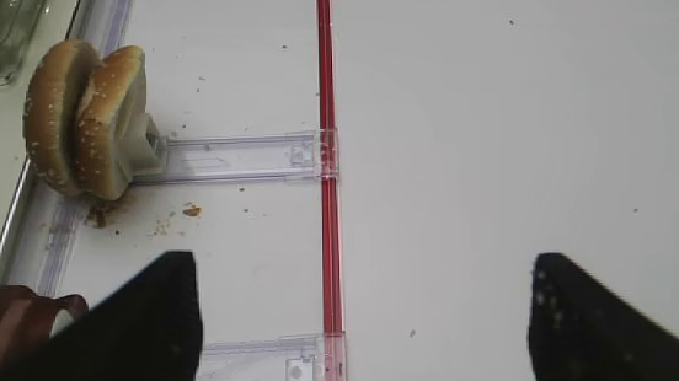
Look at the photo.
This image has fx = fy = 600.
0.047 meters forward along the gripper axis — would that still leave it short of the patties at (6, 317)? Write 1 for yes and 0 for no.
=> 1
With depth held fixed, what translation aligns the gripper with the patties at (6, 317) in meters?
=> It needs 0.149 meters to the left and 0.090 meters down.
